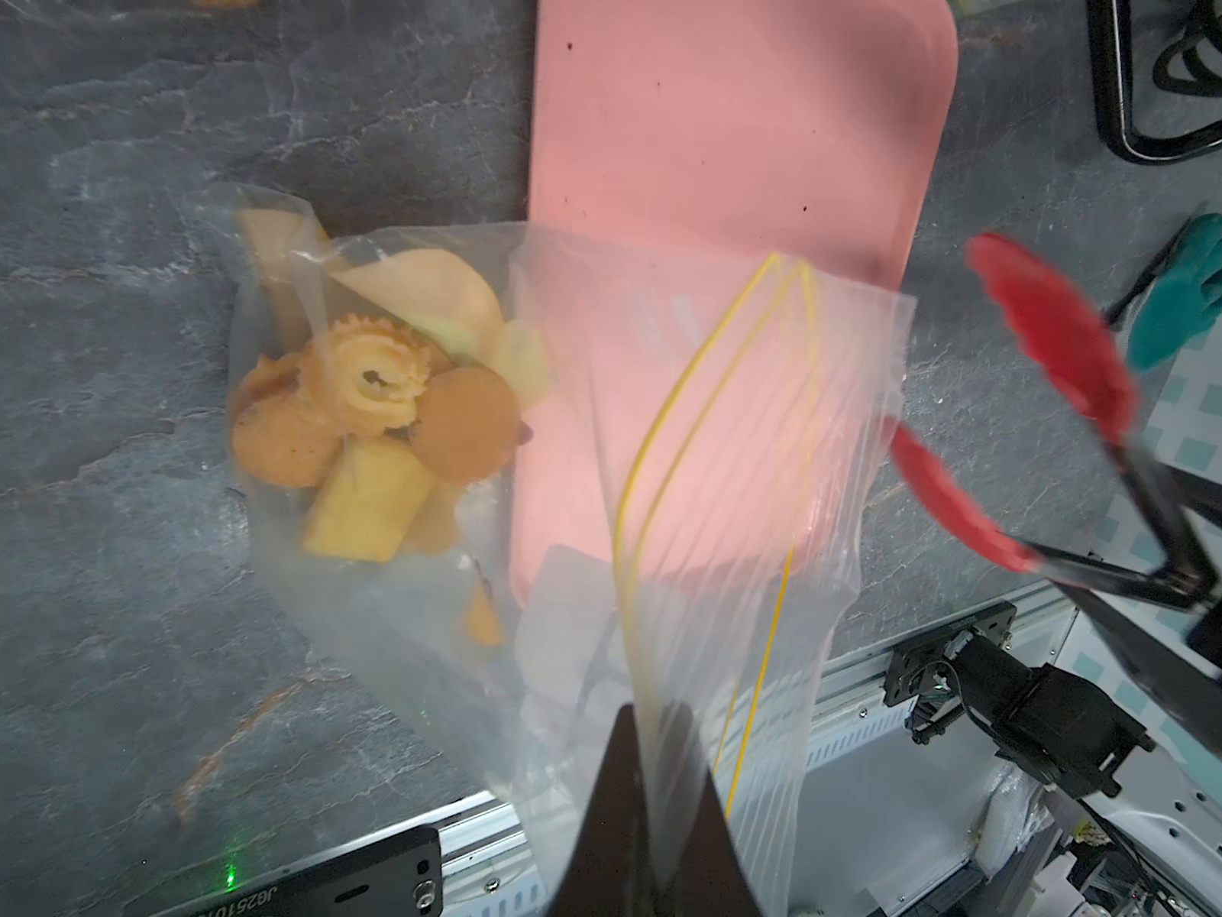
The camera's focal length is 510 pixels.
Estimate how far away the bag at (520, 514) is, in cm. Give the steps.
True span ≈ 28.4 cm
Endpoints: (487, 786), (556, 230)
Span in the image = √((556 − 487)² + (786 − 230)²) = 560 px
Depth = focal length × true span / span in the image = 510 × 28.4 / 560 = 25.9 cm
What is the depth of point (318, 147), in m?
0.170
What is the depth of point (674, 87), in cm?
21.3
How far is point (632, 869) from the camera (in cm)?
6.3
